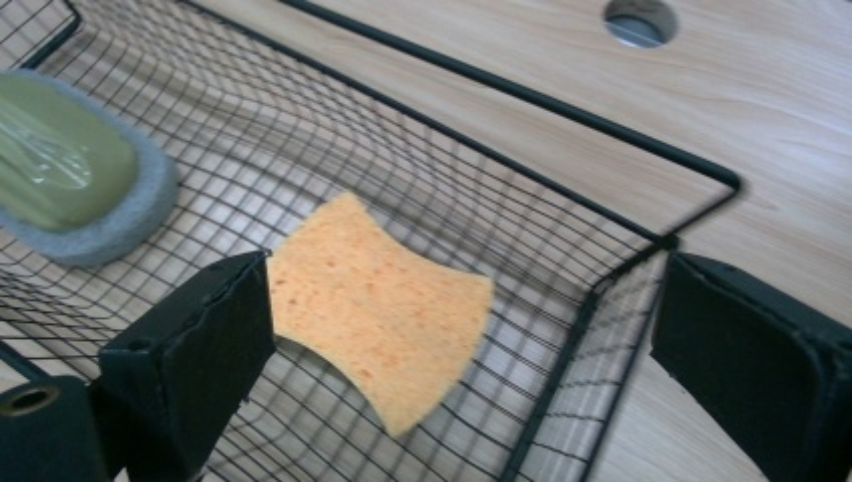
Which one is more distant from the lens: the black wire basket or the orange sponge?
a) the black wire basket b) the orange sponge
a
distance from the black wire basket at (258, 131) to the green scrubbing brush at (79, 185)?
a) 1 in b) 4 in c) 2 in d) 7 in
b
